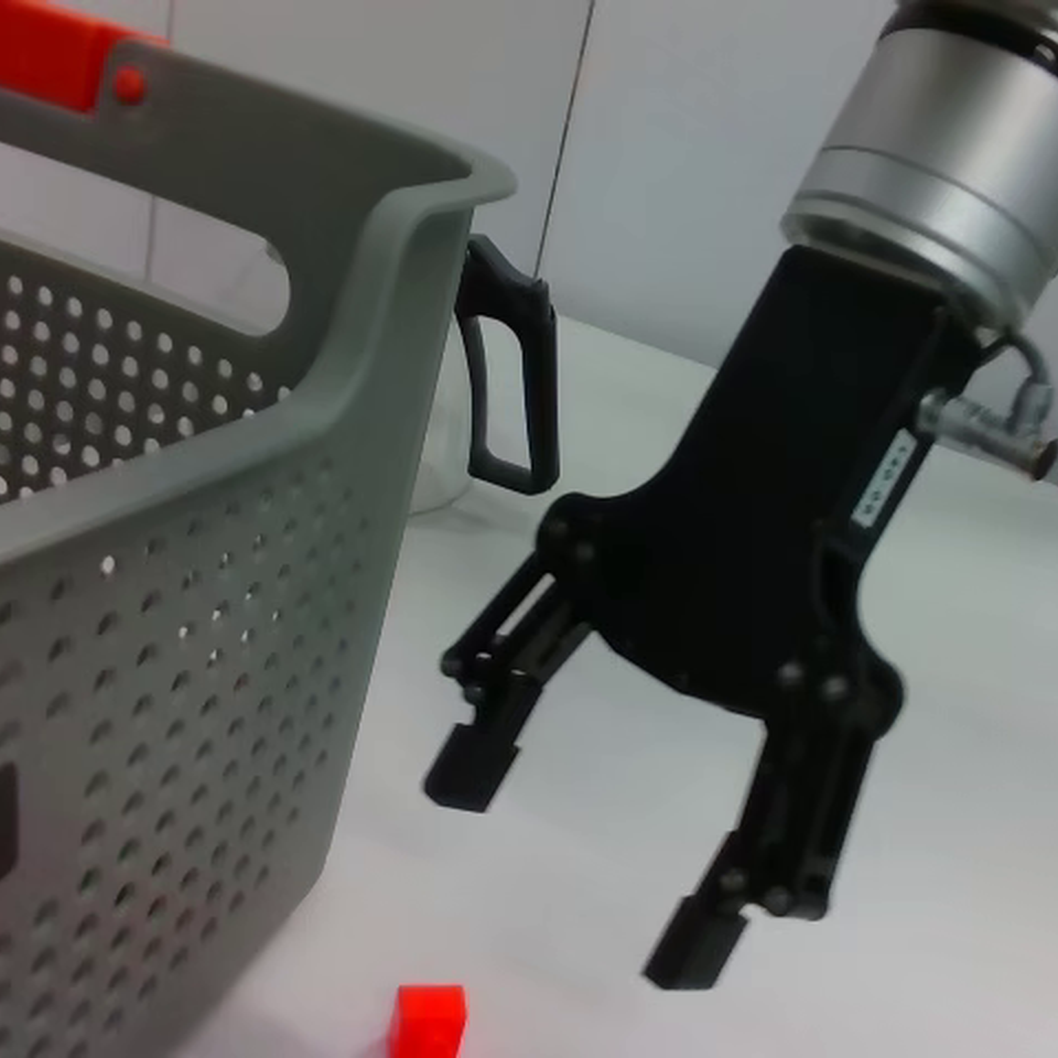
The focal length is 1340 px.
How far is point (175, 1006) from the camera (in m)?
0.284
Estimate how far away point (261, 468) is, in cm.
23.5
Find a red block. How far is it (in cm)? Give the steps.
Pixel: (428, 1019)
Edge pixels: (391, 1021), (466, 1021)
Size in the image = 466 - 391 = 75 px
Real size: about 1.7 cm
Distance from the camera = focal length * real size / size in the image = 1340 * 1.7 / 75 = 30.4 cm
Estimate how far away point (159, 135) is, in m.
0.347
